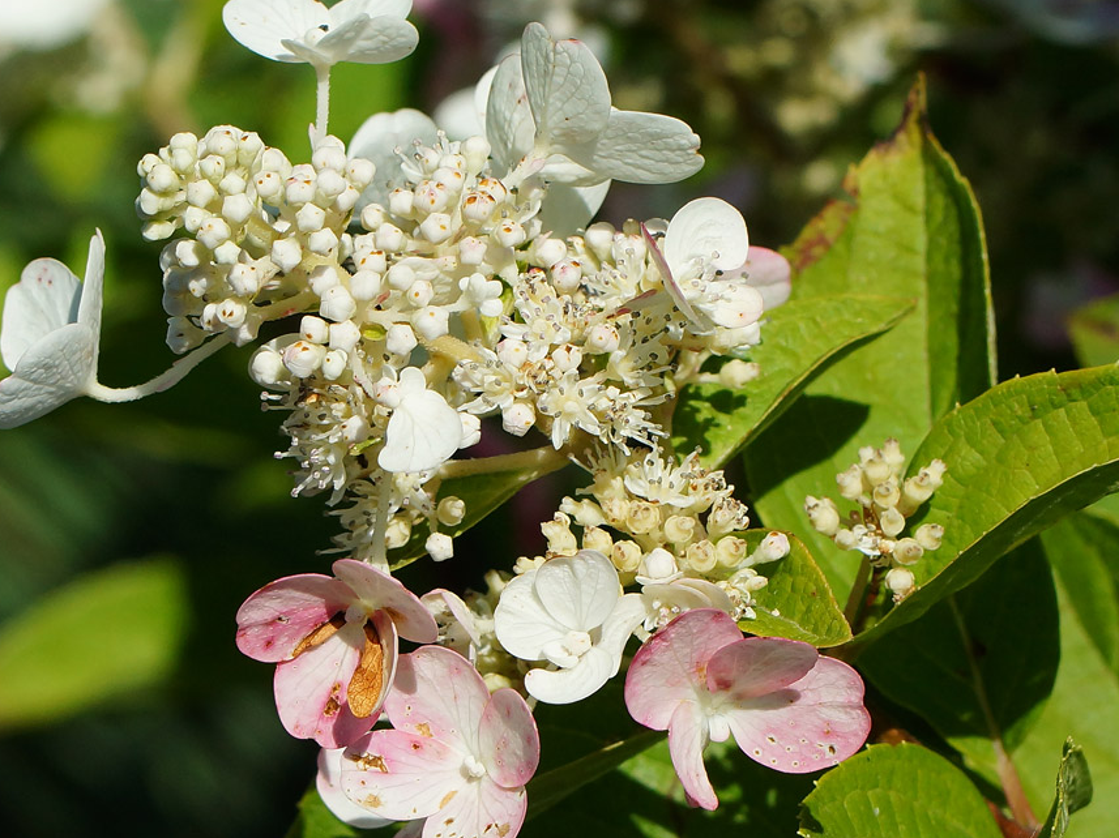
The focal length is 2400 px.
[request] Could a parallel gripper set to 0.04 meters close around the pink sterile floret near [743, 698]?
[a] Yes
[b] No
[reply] a
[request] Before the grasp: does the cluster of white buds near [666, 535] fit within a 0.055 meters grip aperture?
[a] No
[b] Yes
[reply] b
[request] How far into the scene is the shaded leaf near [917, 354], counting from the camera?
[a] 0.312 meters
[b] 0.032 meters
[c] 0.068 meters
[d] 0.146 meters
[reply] a
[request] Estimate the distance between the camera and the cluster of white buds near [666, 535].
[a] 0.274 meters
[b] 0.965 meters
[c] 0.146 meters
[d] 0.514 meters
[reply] a
